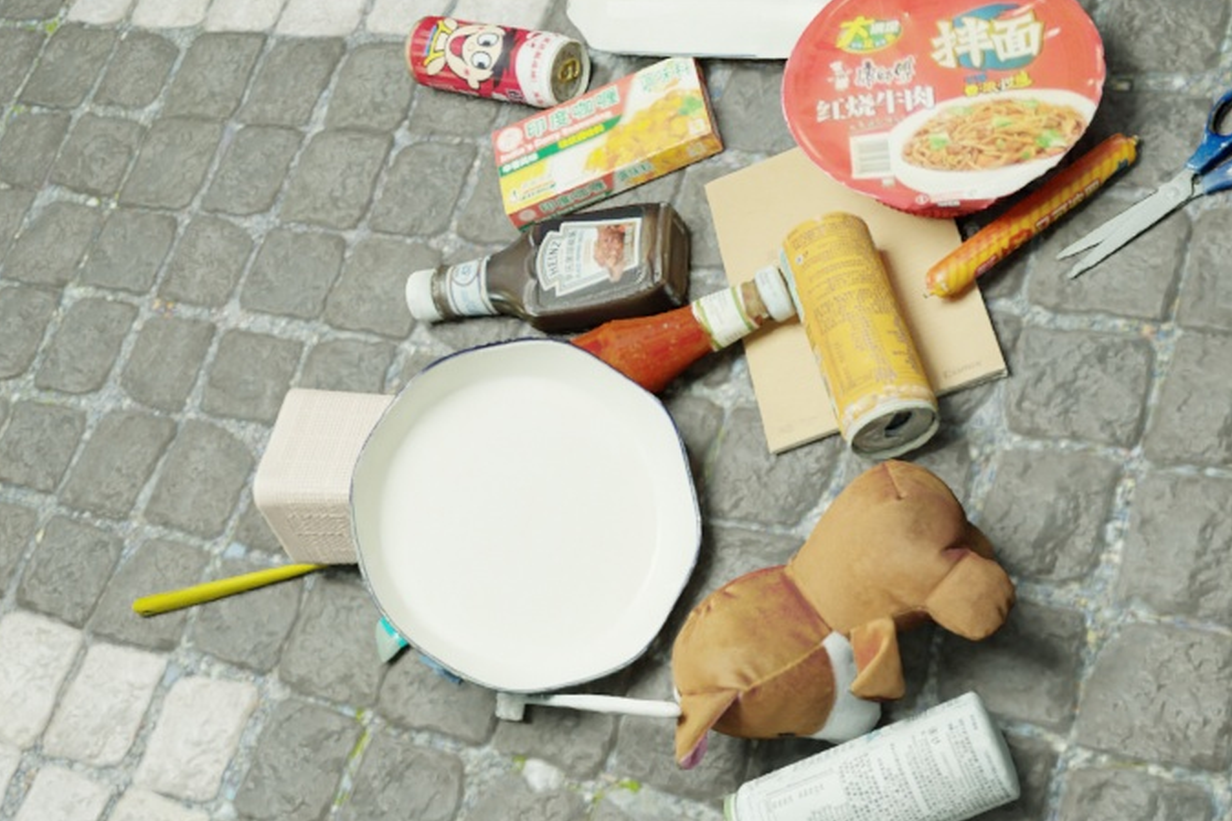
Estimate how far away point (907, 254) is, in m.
1.046
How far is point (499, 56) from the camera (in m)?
1.194
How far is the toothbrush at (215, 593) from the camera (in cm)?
112.1
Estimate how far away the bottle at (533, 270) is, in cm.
112.2
